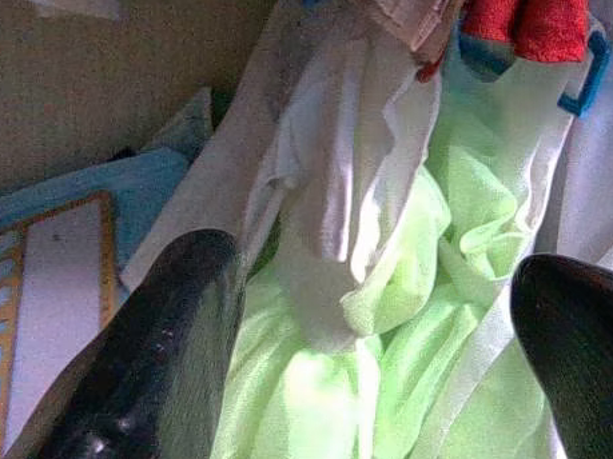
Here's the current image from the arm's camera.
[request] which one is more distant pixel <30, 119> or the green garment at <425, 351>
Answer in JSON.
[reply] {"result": "pixel <30, 119>"}
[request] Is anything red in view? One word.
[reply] Yes
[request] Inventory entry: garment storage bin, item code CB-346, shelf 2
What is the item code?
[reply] CB-346
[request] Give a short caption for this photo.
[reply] Black gripper fingers near hanging fabric
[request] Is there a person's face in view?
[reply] No, no face is visible
